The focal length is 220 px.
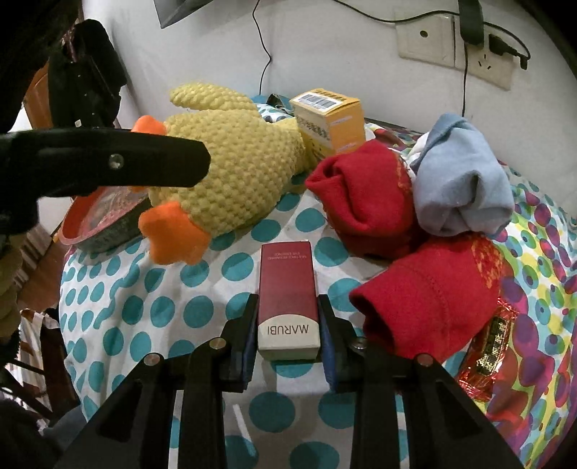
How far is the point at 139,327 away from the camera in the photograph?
5.38 inches

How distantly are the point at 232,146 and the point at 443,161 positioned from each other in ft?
0.41

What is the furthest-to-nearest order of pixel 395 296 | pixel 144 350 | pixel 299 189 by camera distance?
pixel 299 189 → pixel 144 350 → pixel 395 296

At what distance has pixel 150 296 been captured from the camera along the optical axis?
15.2 cm

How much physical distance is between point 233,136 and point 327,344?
0.13m

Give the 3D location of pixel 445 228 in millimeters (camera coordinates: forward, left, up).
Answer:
(92, -80, 8)

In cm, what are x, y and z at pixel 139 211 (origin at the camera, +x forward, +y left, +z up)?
(18.5, 14.9, 3.4)

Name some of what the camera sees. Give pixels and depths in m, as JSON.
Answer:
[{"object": "dark red MARUBI box", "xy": [287, 289], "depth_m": 0.109}, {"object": "grey-blue roll", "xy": [462, 180], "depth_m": 0.068}]

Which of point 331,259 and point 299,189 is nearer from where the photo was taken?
point 331,259

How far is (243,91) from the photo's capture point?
1.476 ft

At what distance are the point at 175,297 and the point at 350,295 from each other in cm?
12.6

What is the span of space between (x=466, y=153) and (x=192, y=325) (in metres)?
0.19

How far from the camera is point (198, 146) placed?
0.250ft

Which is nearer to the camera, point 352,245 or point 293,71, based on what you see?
point 352,245

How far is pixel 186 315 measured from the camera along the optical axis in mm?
140

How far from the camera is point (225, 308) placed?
14.0 centimetres

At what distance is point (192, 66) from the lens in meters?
0.48

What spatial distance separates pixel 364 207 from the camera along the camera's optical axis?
0.11 m
